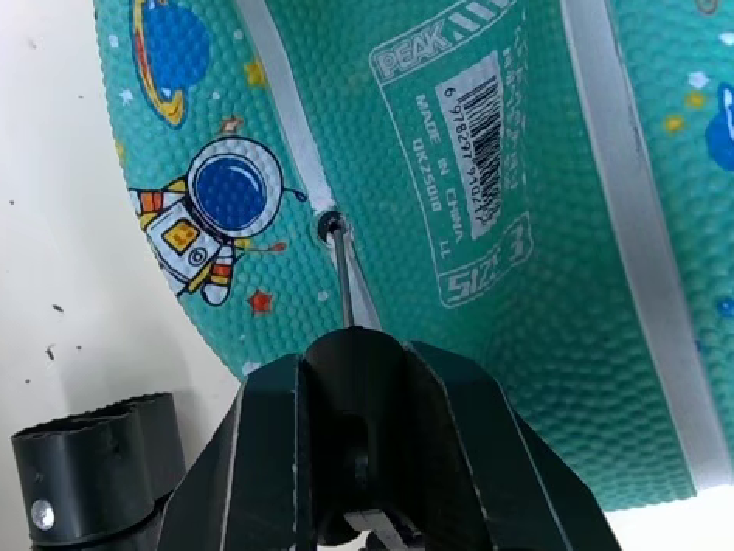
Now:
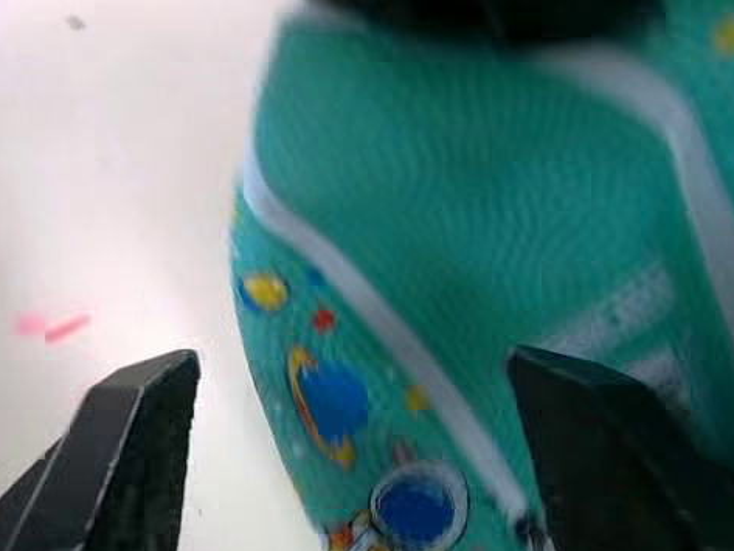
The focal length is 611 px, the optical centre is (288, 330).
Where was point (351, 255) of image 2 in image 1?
out of view
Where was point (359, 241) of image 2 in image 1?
out of view
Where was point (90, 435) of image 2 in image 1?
on the gripper
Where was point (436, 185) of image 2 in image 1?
out of view
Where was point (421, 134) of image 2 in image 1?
out of view
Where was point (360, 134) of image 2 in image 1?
out of view
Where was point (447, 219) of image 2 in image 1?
out of view
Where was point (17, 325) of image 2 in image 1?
out of view
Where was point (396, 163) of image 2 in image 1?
out of view
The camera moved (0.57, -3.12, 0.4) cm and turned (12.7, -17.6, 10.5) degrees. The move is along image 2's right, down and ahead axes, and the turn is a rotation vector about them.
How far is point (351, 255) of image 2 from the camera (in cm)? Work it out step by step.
Same point in image 1: out of view, so can't triangulate
Depth by eye ≈ 12.1 cm
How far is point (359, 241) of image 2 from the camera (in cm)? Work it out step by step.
Same point in image 1: out of view, so can't triangulate
Depth by eye ≈ 11.9 cm
